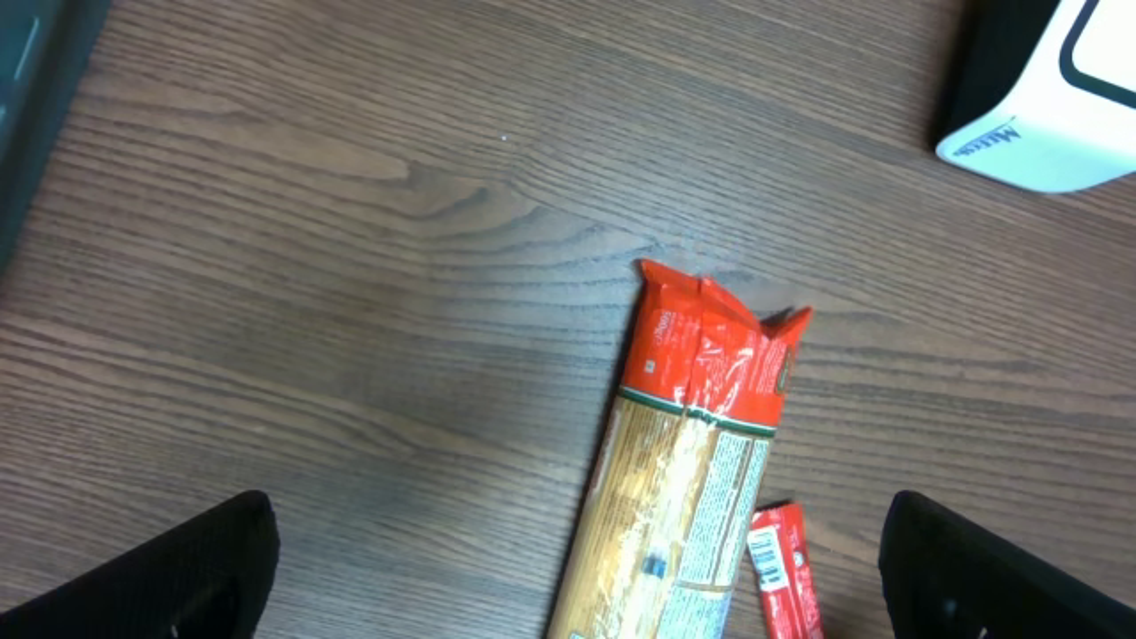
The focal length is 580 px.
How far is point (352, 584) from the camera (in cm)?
28.9
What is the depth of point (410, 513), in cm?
29.2
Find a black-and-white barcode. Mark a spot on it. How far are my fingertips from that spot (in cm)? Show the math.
Where the fingertips would meet: pixel (564, 525), depth ≈ 9.5 cm
Black-and-white barcode: pixel (764, 538), depth ≈ 31.3 cm
Ahead = object depth − fingertip depth = 31.3 − 9.5 = 21.8 cm
Right of the fingertips ≈ 10.7 cm
Down from the fingertips ≈ 8.5 cm
Distance = √(ahead² + right² + down²) = √(21.8² + 10.7² + 8.5²) = 25.7 cm
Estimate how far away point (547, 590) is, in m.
0.302
